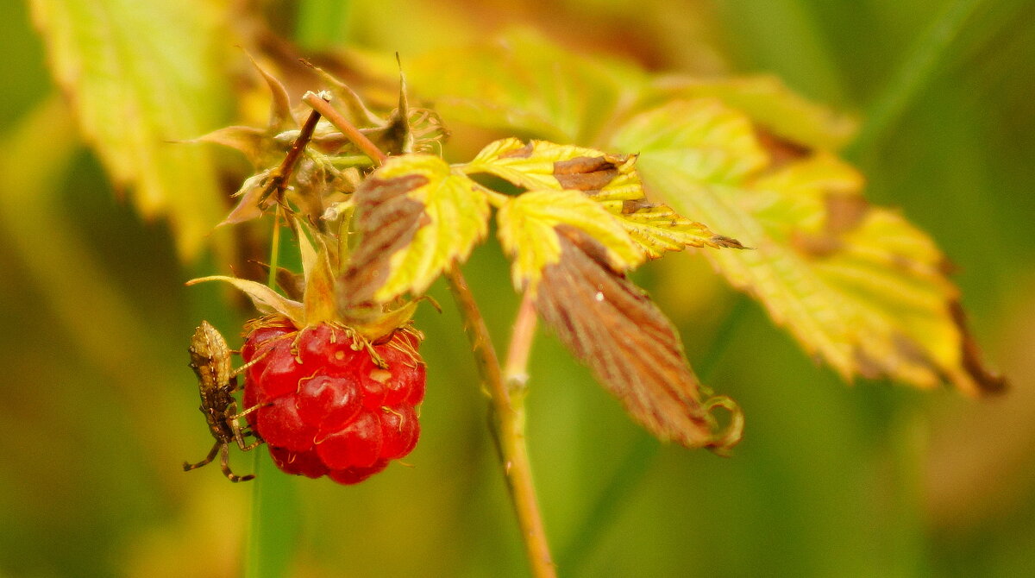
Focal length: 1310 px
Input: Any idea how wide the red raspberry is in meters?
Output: 0.013 m
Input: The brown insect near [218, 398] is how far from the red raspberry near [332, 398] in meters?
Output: 0.016 m
